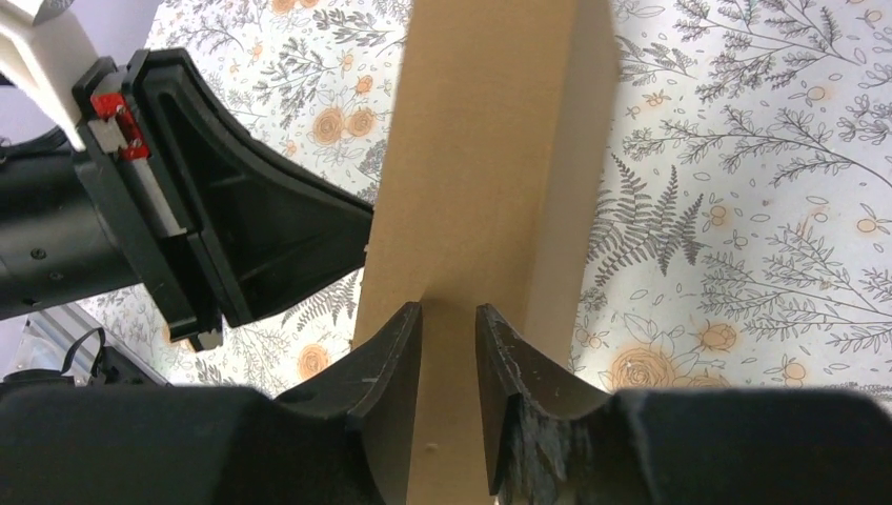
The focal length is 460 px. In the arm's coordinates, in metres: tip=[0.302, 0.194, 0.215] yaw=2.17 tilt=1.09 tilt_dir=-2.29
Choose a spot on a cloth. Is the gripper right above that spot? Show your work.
Cloth: at (735, 297)
Going straight down, the gripper lands at: (469, 314)
Error right in the picture ≈ 0.107 m
Error up in the picture ≈ 0.014 m
Picture right, in the arm's axes = (cos(yaw), sin(yaw)) = (cos(2.17), sin(2.17)) = (-0.564, 0.826)
Picture up, in the arm's axes = (-sin(yaw), cos(yaw)) = (-0.826, -0.564)
Move = error right * picture right + error up * picture up = 0.107 * (-0.564, 0.826) + 0.014 * (-0.826, -0.564) = (-0.072, 0.080) m
New position = tip + move = (0.302, 0.194) + (-0.072, 0.080) = (0.230, 0.274) m
Distance to move = sqrt((-0.072)^2 + 0.080^2) = 0.108 m
Lined up (within 0.02 m)? 0.108 >= 0.02, so no
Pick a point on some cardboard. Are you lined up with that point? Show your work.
Cardboard: at (493, 160)
Going straight down, the gripper lands at: (469, 314)
Error right in the picture ≈ 0.012 m
Error up in the picture ≈ 0.056 m
Picture right, in the arm's axes = (cos(yaw), sin(yaw)) = (cos(2.17), sin(2.17)) = (-0.564, 0.826)
Picture up, in the arm's axes = (-sin(yaw), cos(yaw)) = (-0.826, -0.564)
Move = error right * picture right + error up * picture up = 0.012 * (-0.564, 0.826) + 0.056 * (-0.826, -0.564) = (-0.053, -0.022) m
New position = tip + move = (0.302, 0.194) + (-0.053, -0.022) = (0.249, 0.172) m
Distance to move = sqrt((-0.053)^2 + (-0.022)^2) = 0.057 m
Lined up (within 0.02 m)? 0.057 >= 0.02, so no
